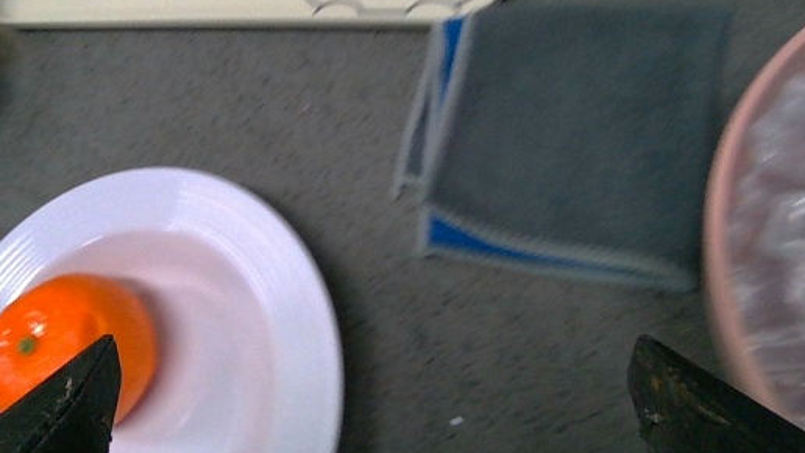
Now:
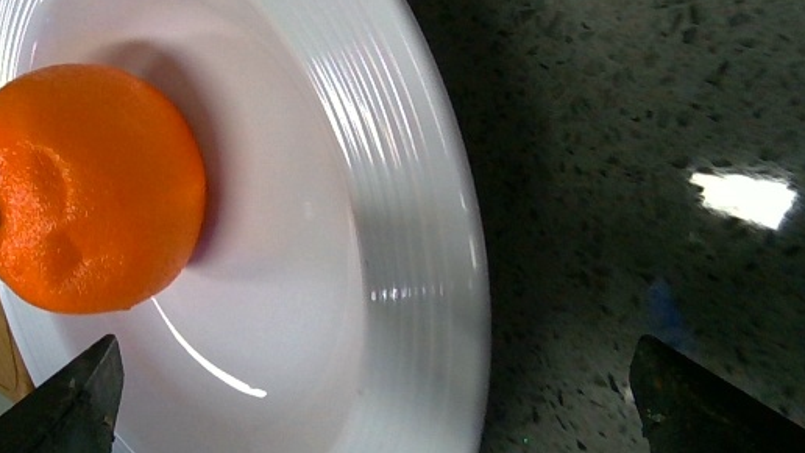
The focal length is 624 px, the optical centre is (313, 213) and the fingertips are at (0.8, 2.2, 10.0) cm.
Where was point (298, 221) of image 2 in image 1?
[224, 394]
